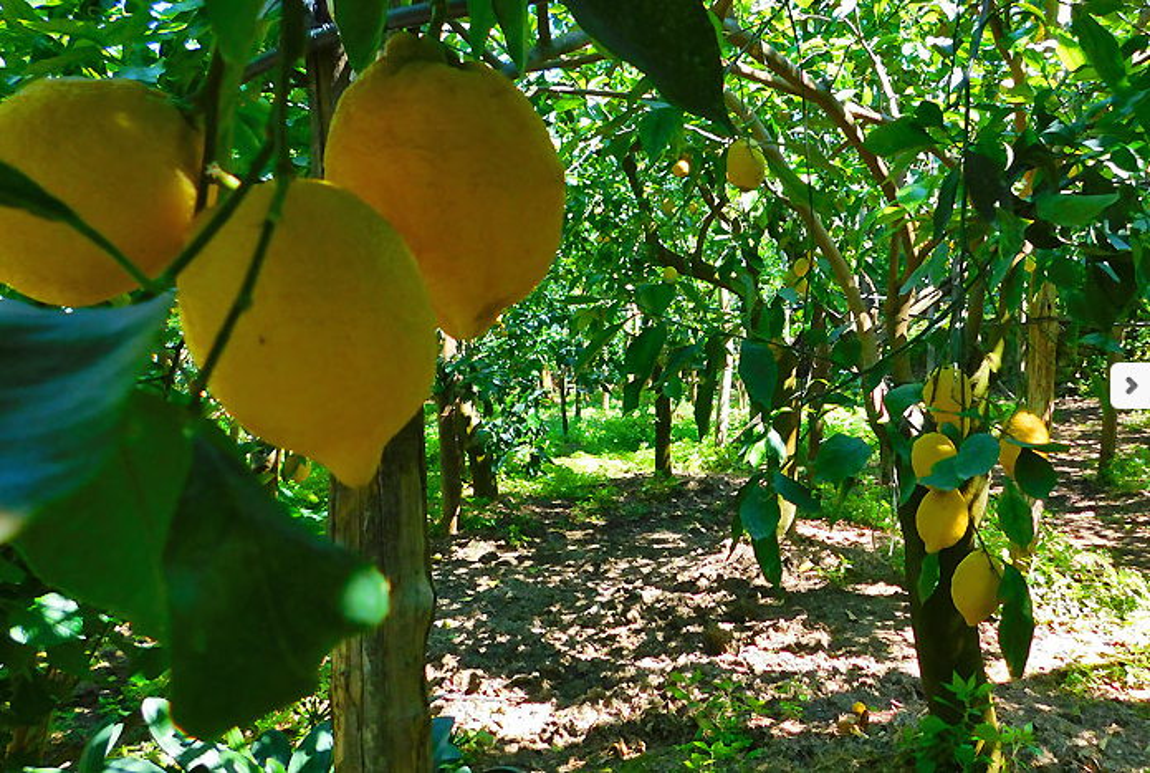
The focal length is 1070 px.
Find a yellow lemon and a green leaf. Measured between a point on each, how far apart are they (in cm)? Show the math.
Yellow lemon: at (452, 176), depth: about 37.6 cm
Green leaf: at (253, 600), depth: about 30.7 cm
Gap across the image: about 14.4 cm
Depth gap = 37.6 - 30.7 = 6.9 cm
Straight-line distance = sqrt(gap across the image^2 + depth gap^2) = sqrt(14.4^2 + 6.9^2) = 16.0 cm
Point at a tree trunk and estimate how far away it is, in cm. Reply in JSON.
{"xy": [942, 618], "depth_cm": 150.7}
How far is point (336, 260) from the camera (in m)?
0.35
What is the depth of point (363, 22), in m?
0.39
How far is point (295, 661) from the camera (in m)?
0.31
